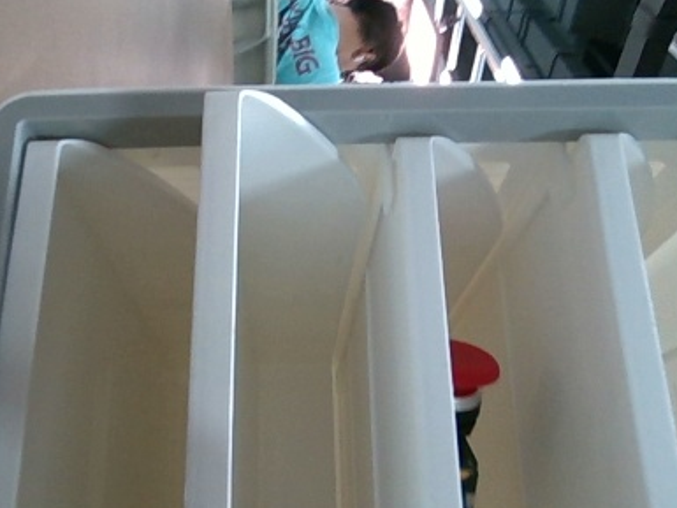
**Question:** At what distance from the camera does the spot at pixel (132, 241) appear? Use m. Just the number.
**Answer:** 0.302

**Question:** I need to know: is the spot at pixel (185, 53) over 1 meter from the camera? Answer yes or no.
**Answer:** No

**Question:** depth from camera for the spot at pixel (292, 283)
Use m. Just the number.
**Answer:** 0.340

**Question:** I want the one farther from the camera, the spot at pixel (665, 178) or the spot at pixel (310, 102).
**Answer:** spot at pixel (665, 178)

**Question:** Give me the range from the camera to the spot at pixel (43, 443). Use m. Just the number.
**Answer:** 0.212

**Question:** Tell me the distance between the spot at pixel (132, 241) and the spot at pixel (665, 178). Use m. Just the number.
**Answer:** 0.225

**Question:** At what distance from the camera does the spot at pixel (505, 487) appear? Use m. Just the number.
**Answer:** 0.287

